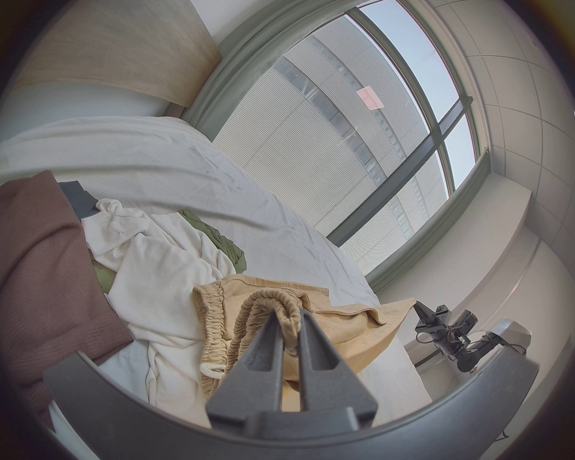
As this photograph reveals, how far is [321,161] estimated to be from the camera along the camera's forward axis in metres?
1.157

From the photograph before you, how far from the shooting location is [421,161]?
110.5 cm

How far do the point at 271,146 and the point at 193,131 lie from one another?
534mm

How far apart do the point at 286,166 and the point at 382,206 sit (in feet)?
3.084

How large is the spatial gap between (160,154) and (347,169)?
4.210 ft

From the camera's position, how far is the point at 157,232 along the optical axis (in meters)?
0.188

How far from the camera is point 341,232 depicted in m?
1.453

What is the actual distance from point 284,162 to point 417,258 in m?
1.931

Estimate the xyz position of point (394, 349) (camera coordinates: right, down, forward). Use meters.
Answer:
(0.584, 0.648, 0.605)

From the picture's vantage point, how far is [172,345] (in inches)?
4.38

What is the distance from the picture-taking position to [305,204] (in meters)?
1.306

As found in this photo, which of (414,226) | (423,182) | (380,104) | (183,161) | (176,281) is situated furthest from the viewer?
(414,226)

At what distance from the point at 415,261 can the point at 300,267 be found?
194.7cm

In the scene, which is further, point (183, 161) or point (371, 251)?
point (371, 251)

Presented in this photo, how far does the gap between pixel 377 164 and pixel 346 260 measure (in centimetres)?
92.3

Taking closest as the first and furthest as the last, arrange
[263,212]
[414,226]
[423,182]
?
[263,212] < [423,182] < [414,226]

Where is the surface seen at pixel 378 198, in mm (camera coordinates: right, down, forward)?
(849, -296, 1300)

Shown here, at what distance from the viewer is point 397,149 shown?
1178mm

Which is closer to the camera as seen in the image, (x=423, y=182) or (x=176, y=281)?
(x=176, y=281)

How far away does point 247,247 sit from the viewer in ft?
1.294

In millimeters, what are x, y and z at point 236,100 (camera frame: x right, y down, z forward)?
(-316, -802, 757)

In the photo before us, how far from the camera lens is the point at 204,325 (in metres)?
0.141

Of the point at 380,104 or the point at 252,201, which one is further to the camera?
the point at 380,104
